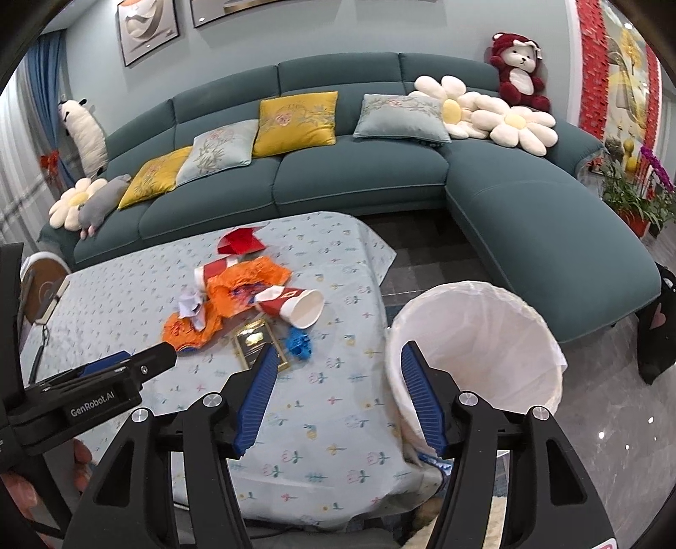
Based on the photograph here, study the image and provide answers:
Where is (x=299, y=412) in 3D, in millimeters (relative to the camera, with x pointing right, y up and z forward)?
(-49, -155, 288)

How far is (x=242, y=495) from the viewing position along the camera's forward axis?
0.697 feet

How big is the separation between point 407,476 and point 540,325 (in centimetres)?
27.3

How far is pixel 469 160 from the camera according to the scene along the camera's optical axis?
86.3cm

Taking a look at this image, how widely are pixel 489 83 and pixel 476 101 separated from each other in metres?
0.322

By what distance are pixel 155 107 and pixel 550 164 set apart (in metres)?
2.278

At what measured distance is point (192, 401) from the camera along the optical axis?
301mm

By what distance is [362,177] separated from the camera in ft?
3.028

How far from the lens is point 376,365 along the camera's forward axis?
0.320m

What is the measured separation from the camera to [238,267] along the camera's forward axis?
426 mm

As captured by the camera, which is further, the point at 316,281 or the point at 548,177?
the point at 548,177

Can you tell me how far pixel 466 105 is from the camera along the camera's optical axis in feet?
3.590

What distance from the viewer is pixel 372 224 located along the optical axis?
1.290m

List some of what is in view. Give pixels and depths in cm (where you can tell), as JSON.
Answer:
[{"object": "teal sectional sofa", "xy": [359, 177], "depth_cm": 92.3}, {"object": "black bag", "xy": [659, 321]}, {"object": "box", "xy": [258, 342]}, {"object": "bin", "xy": [478, 338], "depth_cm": 41.1}]

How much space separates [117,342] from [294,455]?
0.434m

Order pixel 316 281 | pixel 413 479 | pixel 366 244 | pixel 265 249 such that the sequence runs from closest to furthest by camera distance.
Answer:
pixel 413 479
pixel 316 281
pixel 265 249
pixel 366 244

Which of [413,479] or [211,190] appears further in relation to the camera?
[211,190]

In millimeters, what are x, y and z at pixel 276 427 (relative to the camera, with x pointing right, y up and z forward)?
(-76, -172, 275)
